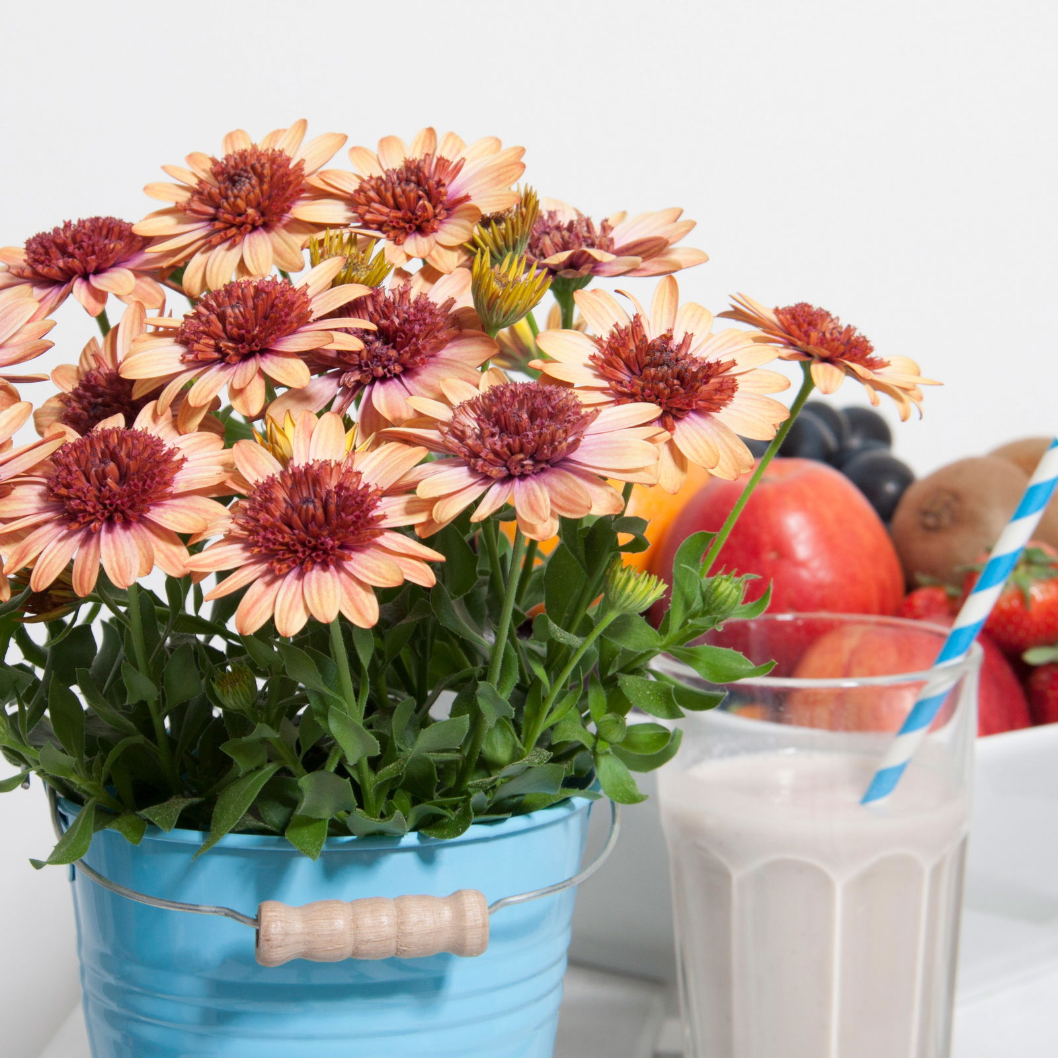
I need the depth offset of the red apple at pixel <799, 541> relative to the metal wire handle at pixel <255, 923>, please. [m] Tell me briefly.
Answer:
0.238 metres farther.
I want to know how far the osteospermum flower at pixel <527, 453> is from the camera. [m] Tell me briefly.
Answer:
Roughly 0.339 metres from the viewpoint.
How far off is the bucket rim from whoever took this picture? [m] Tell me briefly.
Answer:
It's roughly 0.369 metres from the lens.
